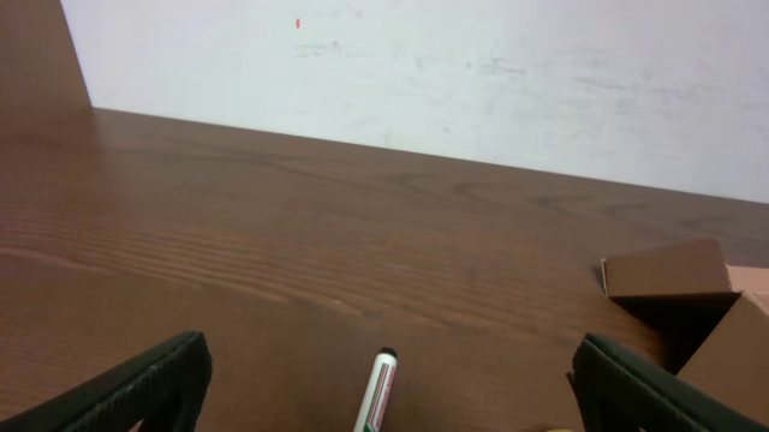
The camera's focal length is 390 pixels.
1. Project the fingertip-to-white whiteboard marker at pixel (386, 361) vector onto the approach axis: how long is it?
12.7 centimetres.
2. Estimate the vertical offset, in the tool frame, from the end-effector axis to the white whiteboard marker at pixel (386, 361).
Down by 13.7 centimetres.
